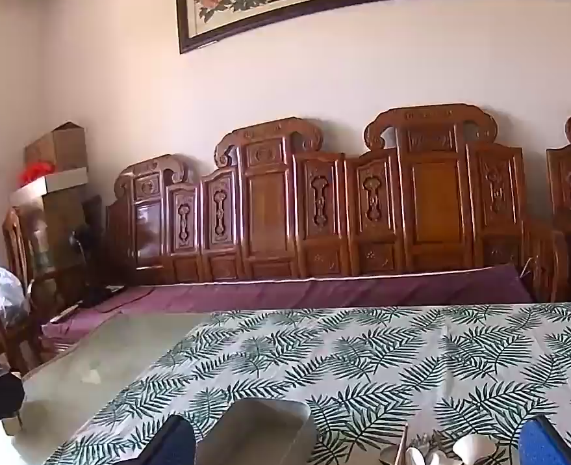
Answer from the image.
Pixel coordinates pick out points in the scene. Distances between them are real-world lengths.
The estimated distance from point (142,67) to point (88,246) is 1.0 meters.
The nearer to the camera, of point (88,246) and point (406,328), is point (406,328).
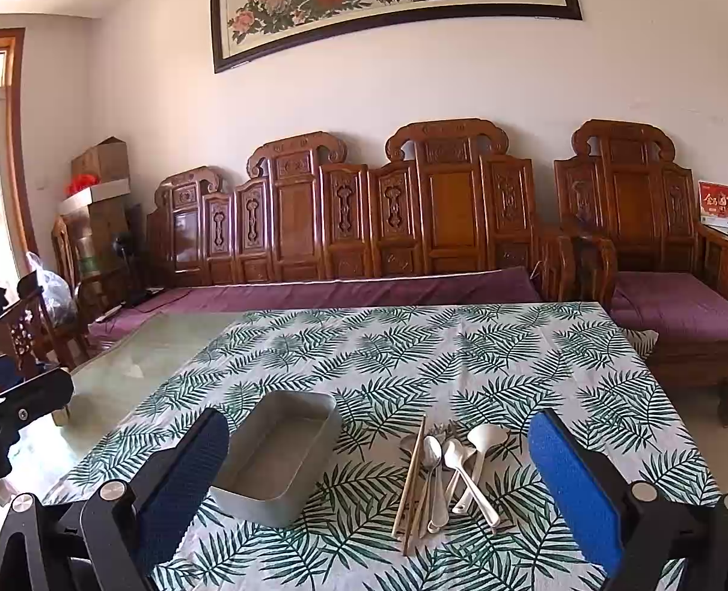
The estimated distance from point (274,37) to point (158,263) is 1.4 meters.
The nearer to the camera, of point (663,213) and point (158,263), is point (663,213).
